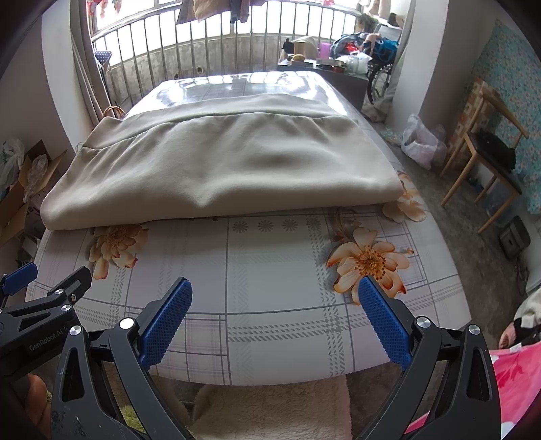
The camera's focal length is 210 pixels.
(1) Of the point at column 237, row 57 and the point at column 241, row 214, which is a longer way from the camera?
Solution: the point at column 237, row 57
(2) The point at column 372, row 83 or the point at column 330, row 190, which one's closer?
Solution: the point at column 330, row 190
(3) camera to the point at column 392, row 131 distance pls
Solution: about 127.2 centimetres
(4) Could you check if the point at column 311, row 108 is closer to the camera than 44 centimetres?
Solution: yes
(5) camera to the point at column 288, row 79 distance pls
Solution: about 51.2 centimetres
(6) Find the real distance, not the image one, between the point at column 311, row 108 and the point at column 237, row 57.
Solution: about 199.3 centimetres
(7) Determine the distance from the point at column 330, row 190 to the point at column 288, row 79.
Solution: about 49.8 centimetres
